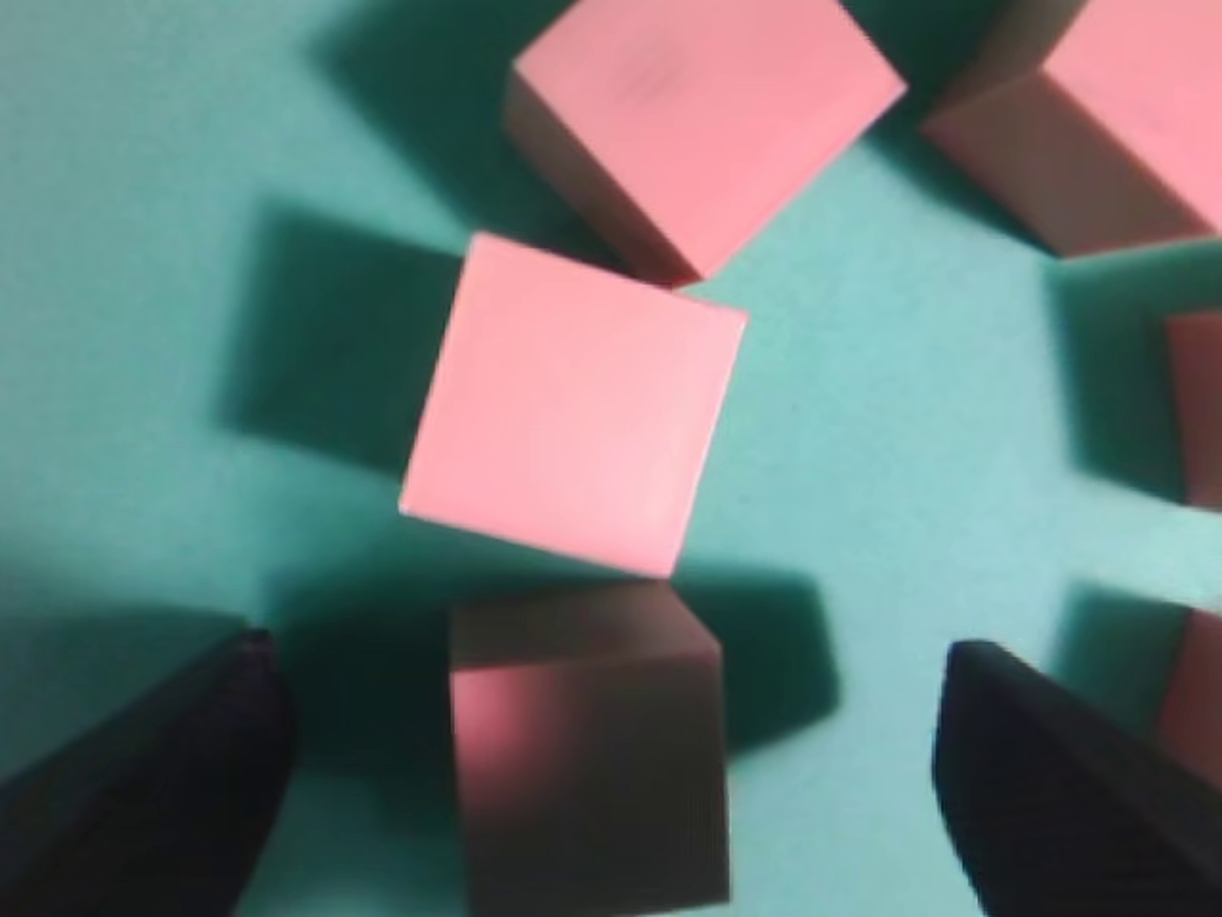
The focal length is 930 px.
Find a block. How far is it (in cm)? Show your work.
Location: (583, 377)
Endpoints: (436, 371), (707, 449)
Size in pixels = √((707 − 436)² + (449 − 371)²) = 282 px
Actual size ≈ 2.9 cm
Distance from the camera = focal length × actual size ÷ size in pixels = 930 × 2.9 ÷ 282 = 9.6 cm
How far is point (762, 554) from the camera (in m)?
0.13
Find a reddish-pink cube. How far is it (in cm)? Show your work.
Location: (1194, 335)
Endpoints: (1194, 314), (1194, 505)
Size in pixels = 505 − 314 = 191 px
Actual size ≈ 2.8 cm
Distance from the camera = focal length × actual size ÷ size in pixels = 930 × 2.8 ÷ 191 = 13.6 cm
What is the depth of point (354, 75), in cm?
11.7
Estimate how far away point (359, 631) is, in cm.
12.3
